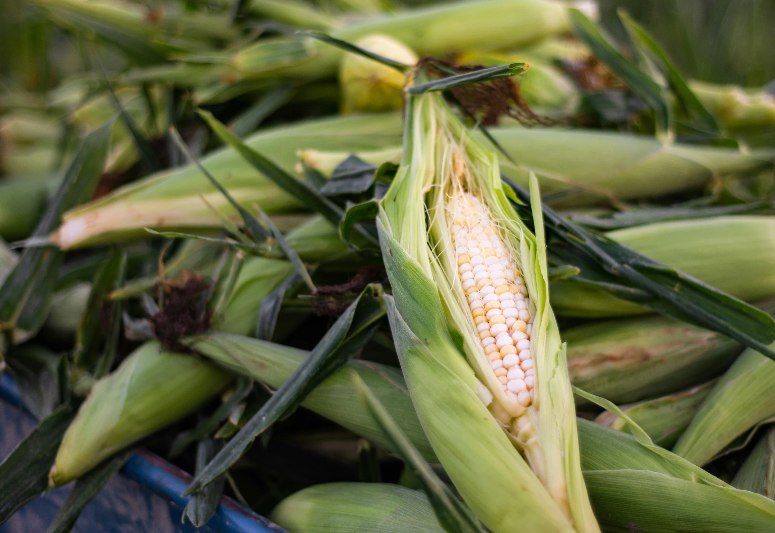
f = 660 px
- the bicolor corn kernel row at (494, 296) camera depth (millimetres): 351
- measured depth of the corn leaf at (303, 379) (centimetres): 37.6
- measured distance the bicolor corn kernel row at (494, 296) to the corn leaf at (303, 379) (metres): 0.118
